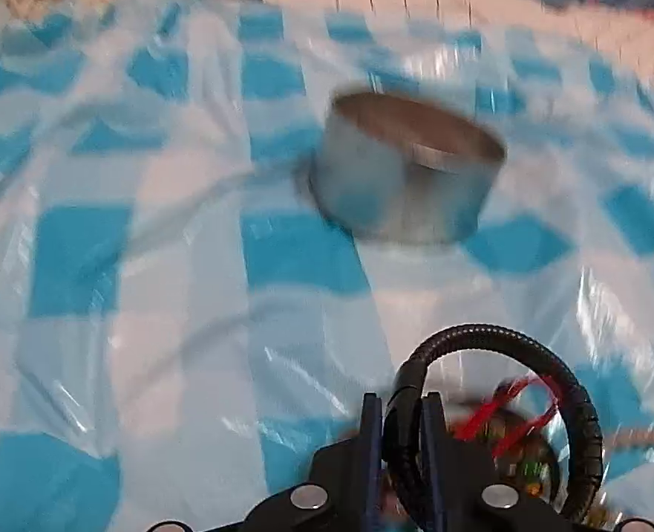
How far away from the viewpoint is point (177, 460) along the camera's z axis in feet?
0.462

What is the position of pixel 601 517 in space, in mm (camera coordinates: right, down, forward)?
(97, 91, 125)

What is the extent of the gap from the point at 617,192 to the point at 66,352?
0.324 meters

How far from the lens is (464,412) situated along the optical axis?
6.39 inches

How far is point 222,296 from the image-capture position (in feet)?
0.609

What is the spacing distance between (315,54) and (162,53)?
0.436 feet

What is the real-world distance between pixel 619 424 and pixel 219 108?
0.316 metres

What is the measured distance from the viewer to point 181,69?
33.3 centimetres

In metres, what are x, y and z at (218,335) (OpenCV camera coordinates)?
(-0.043, 0.026, 0.174)

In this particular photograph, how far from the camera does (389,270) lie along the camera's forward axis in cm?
21.1

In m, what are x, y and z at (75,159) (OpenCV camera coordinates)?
(-0.137, -0.058, 0.216)

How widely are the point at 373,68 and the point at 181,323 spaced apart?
1.004 ft

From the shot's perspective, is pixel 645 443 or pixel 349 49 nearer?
pixel 645 443

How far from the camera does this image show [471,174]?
0.203 meters

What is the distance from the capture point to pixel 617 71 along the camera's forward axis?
0.495 m

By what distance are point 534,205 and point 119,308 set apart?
0.763 feet

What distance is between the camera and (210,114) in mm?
309

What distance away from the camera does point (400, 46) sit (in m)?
0.474

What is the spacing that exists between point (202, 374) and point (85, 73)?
24.6 cm

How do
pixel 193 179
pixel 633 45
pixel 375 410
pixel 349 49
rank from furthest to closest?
pixel 633 45, pixel 349 49, pixel 193 179, pixel 375 410

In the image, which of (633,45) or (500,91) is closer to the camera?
(500,91)

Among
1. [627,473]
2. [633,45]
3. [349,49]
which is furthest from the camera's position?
[633,45]

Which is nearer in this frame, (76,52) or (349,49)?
(76,52)
